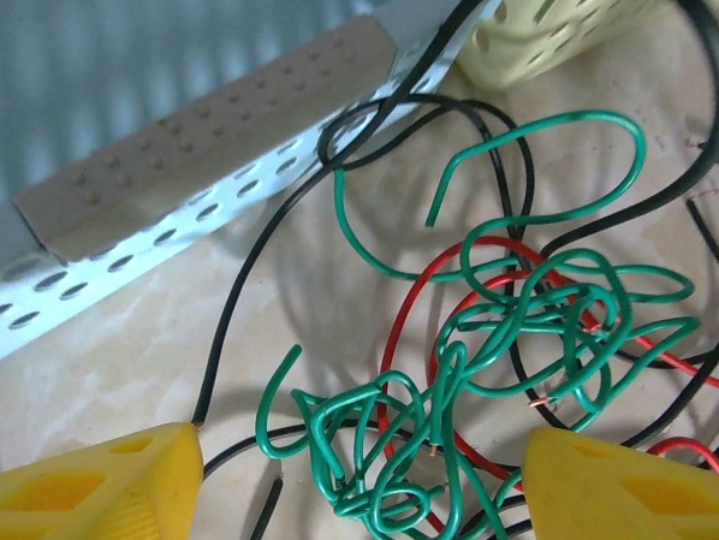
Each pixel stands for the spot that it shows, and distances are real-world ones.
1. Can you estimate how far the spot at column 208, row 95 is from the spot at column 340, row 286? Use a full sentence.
The spot at column 340, row 286 and the spot at column 208, row 95 are 4 in apart.
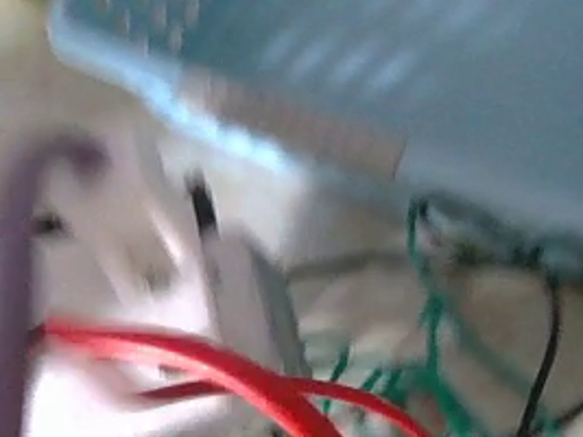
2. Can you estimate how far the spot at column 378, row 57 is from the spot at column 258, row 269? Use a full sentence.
The spot at column 258, row 269 and the spot at column 378, row 57 are 7 in apart.
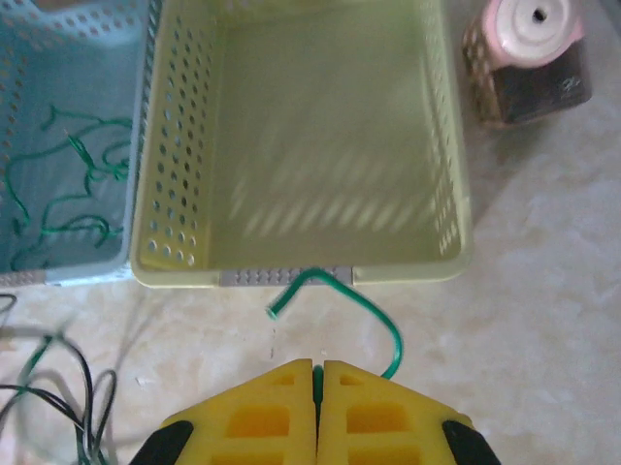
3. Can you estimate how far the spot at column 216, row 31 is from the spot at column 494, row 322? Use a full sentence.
The spot at column 494, row 322 and the spot at column 216, row 31 are 14 in apart.
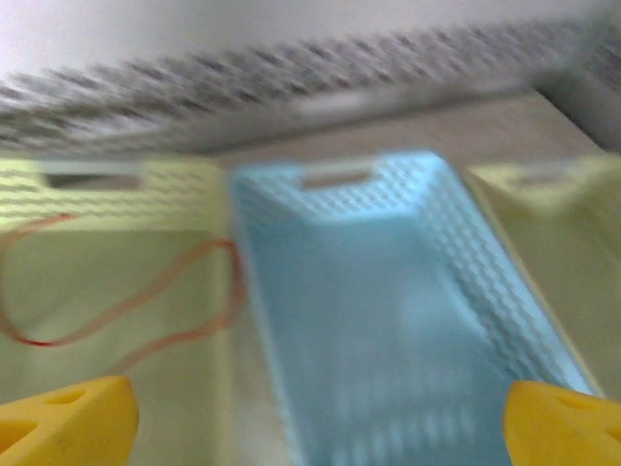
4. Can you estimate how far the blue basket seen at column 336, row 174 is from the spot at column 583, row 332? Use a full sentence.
The spot at column 583, row 332 and the blue basket seen at column 336, row 174 are 11 in apart.
